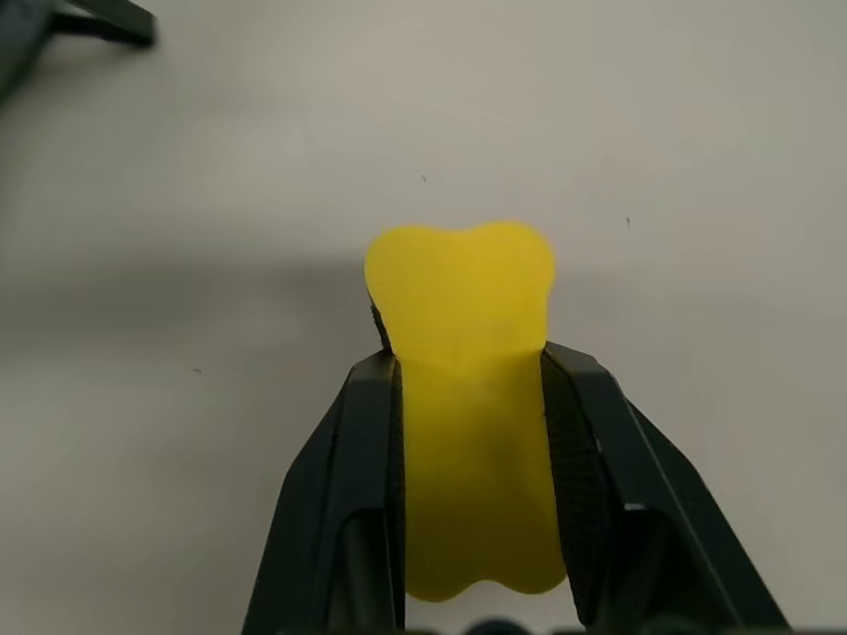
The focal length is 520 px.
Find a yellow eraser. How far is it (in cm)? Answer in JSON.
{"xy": [466, 398], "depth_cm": 9.2}
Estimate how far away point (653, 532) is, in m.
0.061
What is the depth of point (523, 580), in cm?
8.4
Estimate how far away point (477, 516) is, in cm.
8.6
